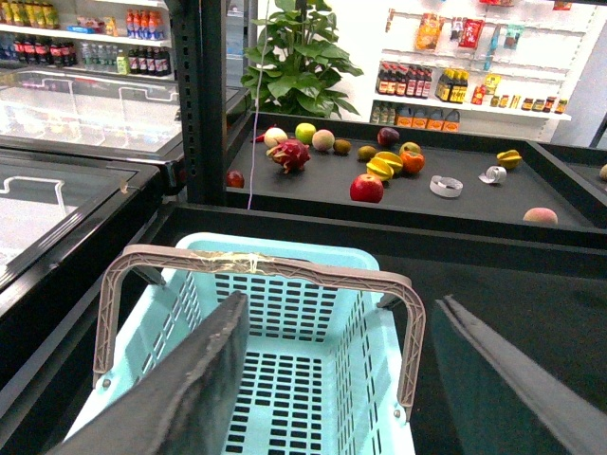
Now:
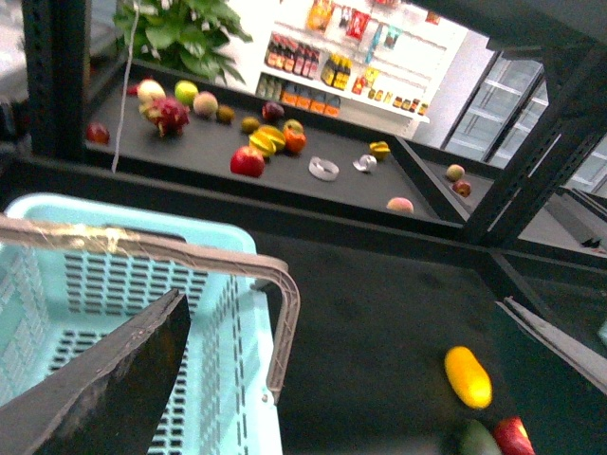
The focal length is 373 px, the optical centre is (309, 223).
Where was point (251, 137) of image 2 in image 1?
[368, 164]
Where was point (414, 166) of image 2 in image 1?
[555, 171]
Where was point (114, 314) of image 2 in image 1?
[256, 333]
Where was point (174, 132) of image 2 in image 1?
[297, 169]
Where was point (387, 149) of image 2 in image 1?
[518, 156]
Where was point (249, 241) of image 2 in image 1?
[372, 260]
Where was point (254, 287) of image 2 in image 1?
[380, 305]
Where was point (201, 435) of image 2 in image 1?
[338, 450]
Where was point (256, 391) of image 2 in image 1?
[388, 406]
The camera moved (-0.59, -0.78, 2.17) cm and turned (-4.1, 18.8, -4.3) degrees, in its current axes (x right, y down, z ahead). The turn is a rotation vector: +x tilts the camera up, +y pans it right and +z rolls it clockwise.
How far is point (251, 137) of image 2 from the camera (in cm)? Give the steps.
In image 1: (368, 164)
Lens distortion: small
Corrected for the turn = (368, 164) rotated by (4.1, -18.8, 4.3) degrees = (250, 136)
Shift in x = 250 - 251 = -1 px, too small to triangulate
Depth by eye ≈ 126.3 cm
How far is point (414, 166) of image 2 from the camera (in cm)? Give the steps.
In image 1: (555, 171)
Lens distortion: small
Corrected for the turn = (555, 171) rotated by (4.1, -18.8, 4.3) degrees = (411, 165)
Shift in x = 411 - 414 = -3 px, too small to triangulate
Depth by eye ≈ 159.2 cm
